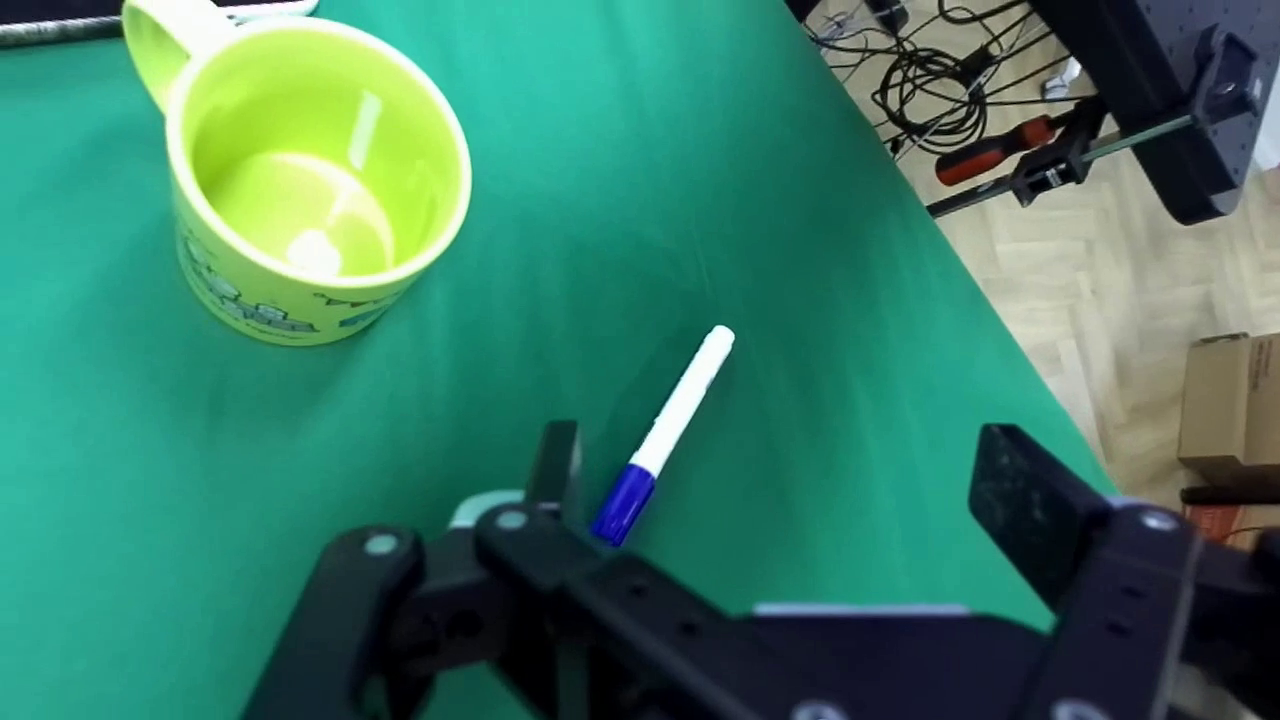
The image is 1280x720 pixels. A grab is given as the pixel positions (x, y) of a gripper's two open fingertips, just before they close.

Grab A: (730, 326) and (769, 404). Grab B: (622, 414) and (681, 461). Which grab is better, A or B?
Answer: B

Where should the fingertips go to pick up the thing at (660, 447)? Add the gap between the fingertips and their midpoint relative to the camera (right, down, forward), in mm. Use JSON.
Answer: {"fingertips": [[636, 401], [685, 444]], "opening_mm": 35, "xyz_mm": [9, 30, 371]}

